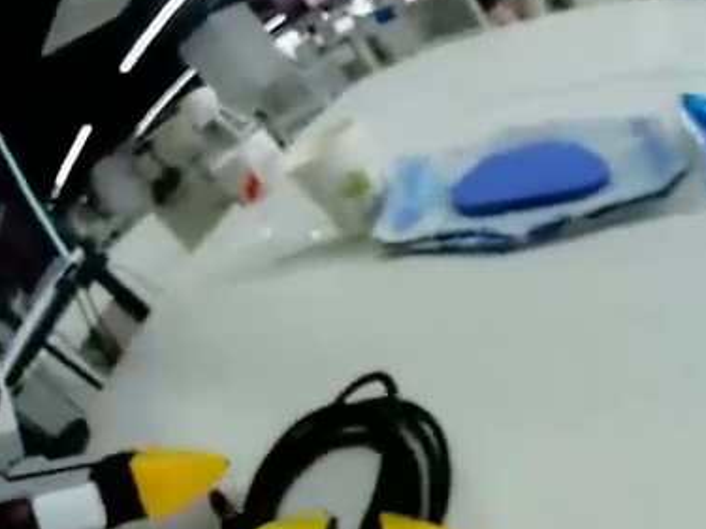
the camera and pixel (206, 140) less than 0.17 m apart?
nope

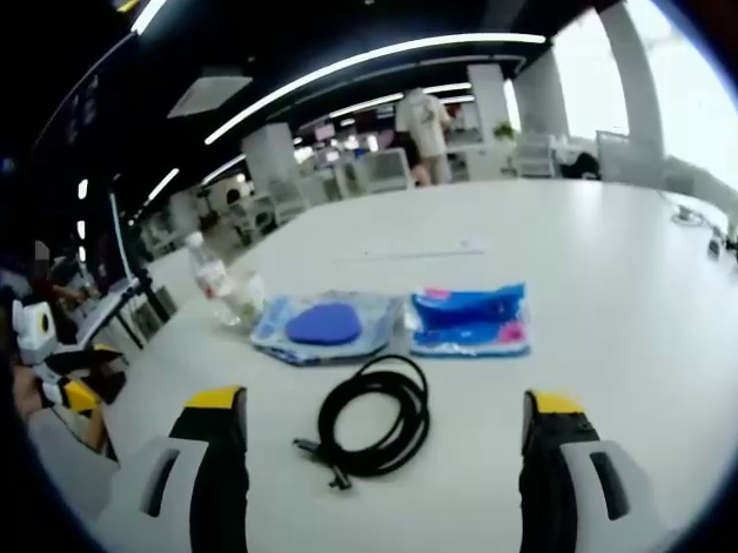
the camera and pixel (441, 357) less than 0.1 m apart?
nope

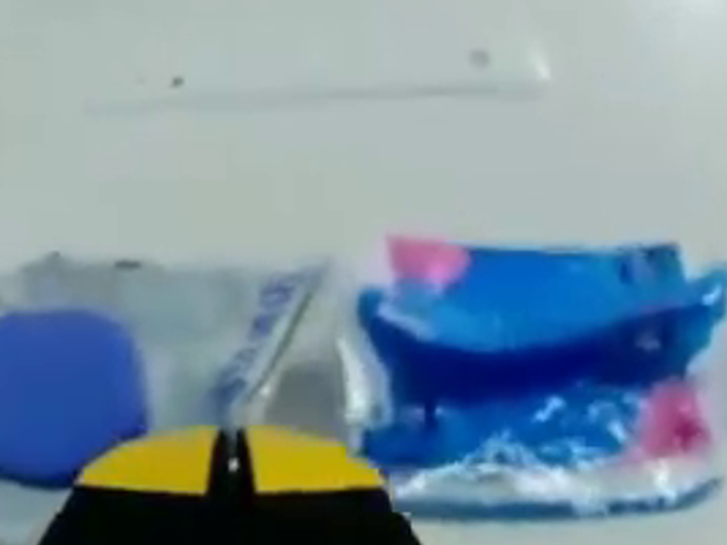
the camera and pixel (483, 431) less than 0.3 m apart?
yep

